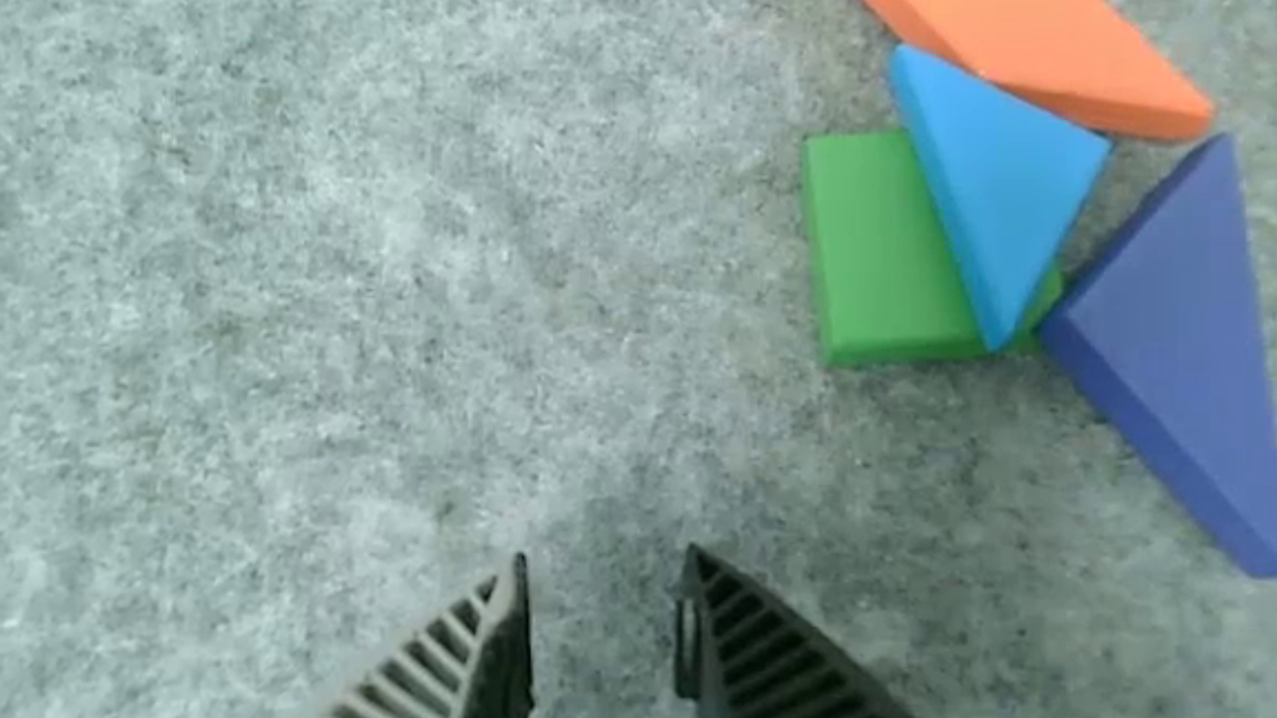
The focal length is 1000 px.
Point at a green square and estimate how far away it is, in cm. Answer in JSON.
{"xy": [865, 261], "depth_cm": 14.3}
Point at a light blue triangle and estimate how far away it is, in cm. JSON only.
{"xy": [993, 163], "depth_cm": 13.7}
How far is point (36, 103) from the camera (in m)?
0.169
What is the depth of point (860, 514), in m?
0.145
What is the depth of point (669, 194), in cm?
15.8
